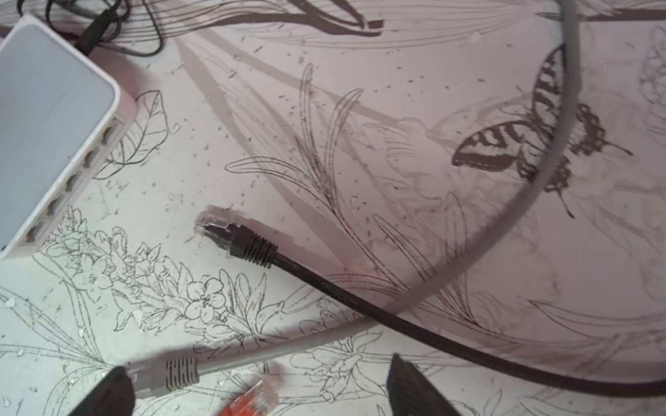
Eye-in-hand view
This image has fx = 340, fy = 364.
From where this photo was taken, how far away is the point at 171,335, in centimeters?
16.9 cm.
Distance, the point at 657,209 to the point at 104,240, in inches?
11.4 in.
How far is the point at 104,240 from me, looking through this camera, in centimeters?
16.6 cm.
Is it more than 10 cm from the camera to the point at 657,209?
Yep.
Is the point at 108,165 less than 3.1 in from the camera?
Nope.
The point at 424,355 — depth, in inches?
7.6 in.
